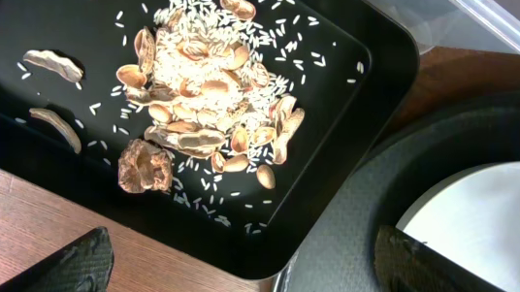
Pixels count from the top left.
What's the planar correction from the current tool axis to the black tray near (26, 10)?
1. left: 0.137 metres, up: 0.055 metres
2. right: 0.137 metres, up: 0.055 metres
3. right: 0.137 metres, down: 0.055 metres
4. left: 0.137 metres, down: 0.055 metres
1.
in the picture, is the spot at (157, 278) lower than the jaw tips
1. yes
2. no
1.
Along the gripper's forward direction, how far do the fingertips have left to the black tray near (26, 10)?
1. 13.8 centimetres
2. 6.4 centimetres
1.
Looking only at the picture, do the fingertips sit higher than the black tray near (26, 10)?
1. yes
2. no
2.
